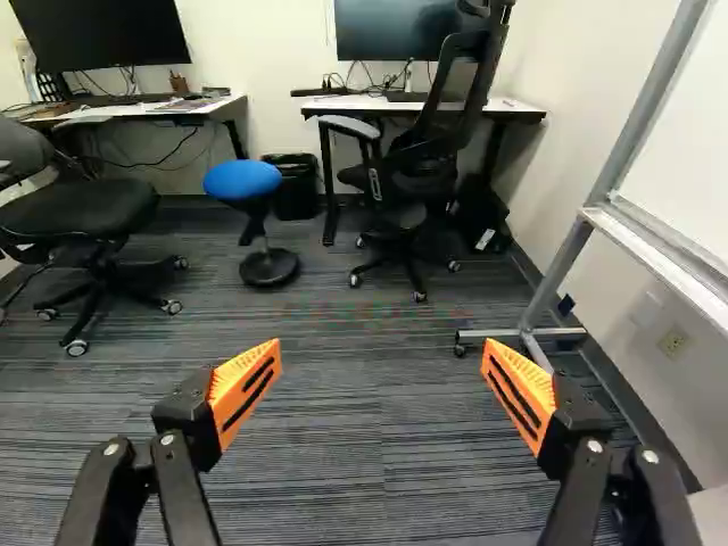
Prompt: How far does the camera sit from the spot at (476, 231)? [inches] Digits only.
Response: 67.8

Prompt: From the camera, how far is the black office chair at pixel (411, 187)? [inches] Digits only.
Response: 43.4

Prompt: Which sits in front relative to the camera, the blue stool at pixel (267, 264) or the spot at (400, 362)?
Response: spot at (400, 362)

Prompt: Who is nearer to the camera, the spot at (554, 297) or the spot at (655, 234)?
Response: spot at (655, 234)

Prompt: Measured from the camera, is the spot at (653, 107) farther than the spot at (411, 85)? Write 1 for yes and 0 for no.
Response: 0

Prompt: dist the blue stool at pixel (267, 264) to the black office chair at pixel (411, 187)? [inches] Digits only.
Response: 33.8

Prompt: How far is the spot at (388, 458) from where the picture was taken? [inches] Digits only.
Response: 33.8

